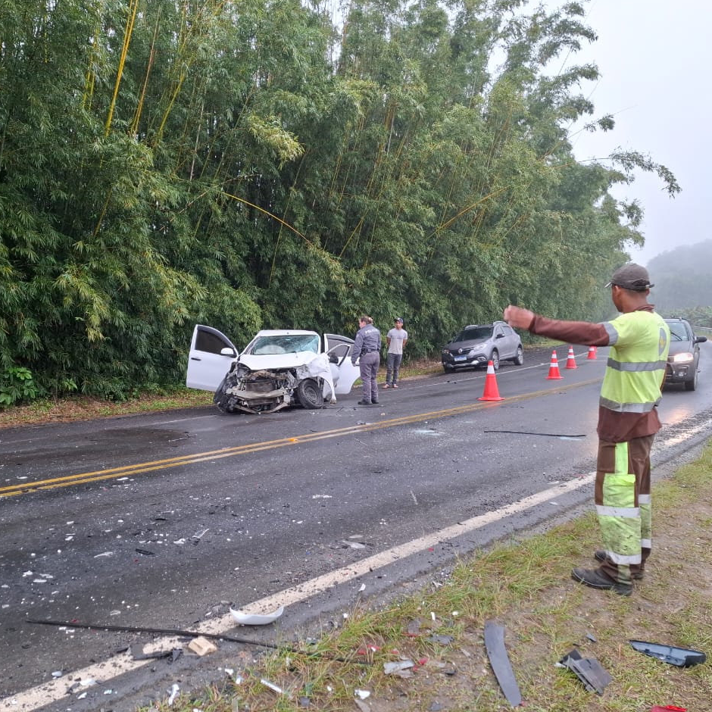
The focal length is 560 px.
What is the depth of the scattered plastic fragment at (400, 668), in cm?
251.0
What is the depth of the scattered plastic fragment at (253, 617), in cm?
286.5
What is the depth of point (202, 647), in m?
2.678
